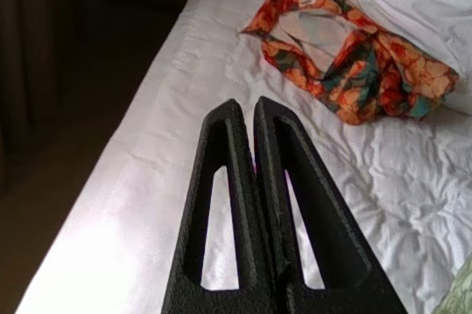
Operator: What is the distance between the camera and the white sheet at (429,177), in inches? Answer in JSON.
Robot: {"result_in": 40.6}
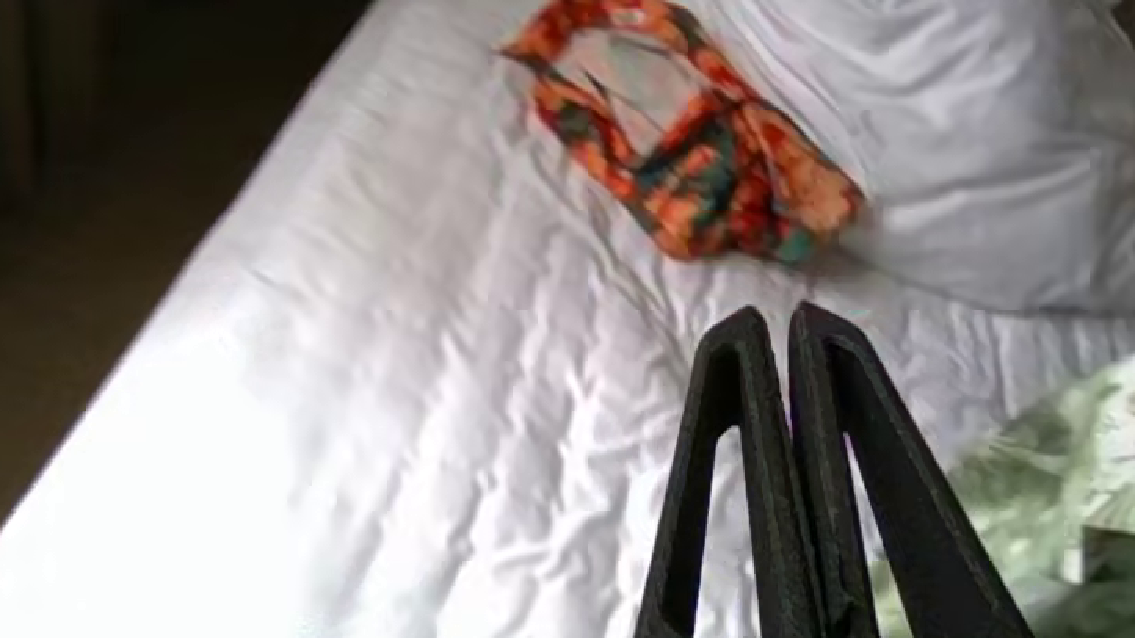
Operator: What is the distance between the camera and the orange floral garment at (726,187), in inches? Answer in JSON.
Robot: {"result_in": 43.3}
